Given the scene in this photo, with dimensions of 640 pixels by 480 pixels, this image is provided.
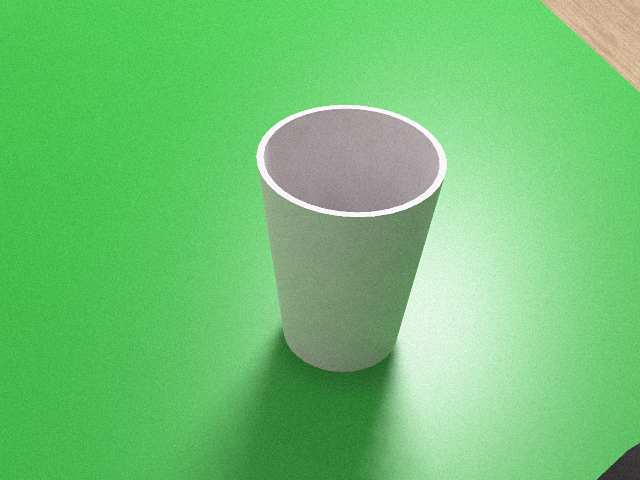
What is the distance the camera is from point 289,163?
1.484ft

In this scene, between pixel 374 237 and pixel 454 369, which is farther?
pixel 454 369

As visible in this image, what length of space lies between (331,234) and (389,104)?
0.880 ft

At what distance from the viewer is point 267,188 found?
16.08 inches

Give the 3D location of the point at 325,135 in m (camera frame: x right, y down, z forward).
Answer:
(0.003, -0.049, 0.456)

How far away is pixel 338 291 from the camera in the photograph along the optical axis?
0.425 meters

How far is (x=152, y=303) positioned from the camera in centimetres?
50.0

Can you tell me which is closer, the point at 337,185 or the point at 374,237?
the point at 374,237

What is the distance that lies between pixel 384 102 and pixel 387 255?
25.9 cm

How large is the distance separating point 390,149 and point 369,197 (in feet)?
0.098

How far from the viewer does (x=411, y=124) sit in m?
0.442

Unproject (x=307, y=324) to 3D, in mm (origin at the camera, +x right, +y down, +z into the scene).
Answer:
(-6, 39, 450)

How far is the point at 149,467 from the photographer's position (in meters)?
0.424

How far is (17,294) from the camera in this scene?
0.502m

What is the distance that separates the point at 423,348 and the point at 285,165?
115 millimetres

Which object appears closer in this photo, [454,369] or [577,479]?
[577,479]

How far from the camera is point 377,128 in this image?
17.86 inches
